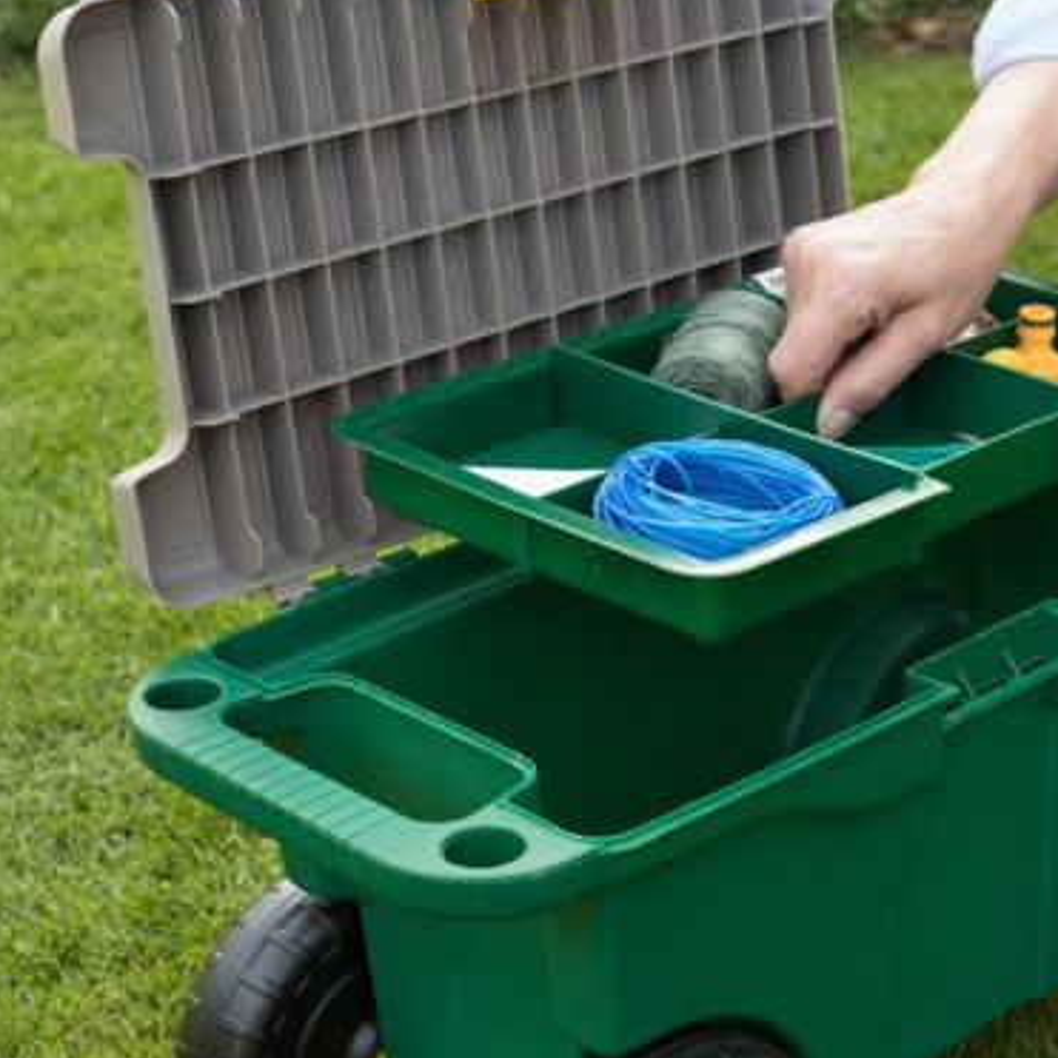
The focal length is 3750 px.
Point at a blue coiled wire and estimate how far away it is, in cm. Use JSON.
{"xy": [711, 494], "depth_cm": 156.4}
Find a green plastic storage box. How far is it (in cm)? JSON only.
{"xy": [603, 700], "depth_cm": 167.3}
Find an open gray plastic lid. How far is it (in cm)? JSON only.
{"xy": [434, 181], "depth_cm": 162.0}
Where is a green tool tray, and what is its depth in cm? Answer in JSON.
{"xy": [885, 466], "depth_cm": 152.5}
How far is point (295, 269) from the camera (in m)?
1.57
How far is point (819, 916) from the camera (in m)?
1.52
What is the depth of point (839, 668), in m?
1.74
